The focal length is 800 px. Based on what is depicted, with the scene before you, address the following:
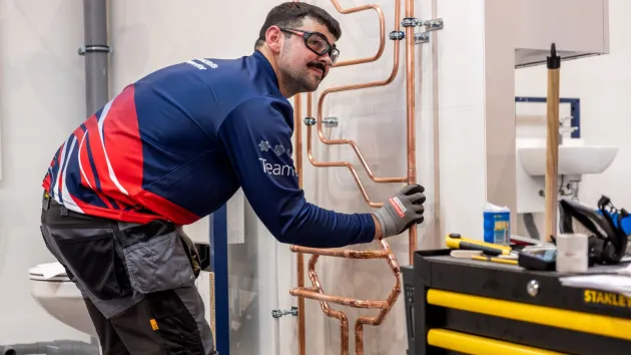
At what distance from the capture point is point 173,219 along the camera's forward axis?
2.14m

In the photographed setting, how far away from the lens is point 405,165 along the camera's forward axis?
279 cm

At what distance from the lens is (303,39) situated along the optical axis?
2.31 meters

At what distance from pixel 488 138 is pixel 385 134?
1.63ft

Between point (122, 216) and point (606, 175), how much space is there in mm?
2135

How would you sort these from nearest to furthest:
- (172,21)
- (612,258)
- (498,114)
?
(612,258), (498,114), (172,21)

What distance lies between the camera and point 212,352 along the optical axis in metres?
2.19

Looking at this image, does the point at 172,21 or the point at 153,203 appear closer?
the point at 153,203

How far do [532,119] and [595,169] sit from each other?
1.14 feet

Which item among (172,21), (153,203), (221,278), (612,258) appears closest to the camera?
(612,258)

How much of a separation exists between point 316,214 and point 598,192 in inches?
65.8

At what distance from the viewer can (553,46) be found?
1.63 meters

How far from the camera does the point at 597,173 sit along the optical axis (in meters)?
3.15

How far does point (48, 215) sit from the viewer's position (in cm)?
218

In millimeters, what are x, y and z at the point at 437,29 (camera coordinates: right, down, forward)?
(402, -488, 2631)

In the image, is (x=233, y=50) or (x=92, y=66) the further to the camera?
(x=92, y=66)

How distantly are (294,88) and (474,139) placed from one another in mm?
601

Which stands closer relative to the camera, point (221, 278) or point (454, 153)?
point (454, 153)

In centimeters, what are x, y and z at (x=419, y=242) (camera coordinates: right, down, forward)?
(36, 22, 273)

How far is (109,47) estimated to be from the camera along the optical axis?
181 inches

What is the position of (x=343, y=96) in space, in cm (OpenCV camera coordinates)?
(11, -31, 308)

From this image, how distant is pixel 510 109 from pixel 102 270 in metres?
1.33

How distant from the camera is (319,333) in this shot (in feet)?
10.7
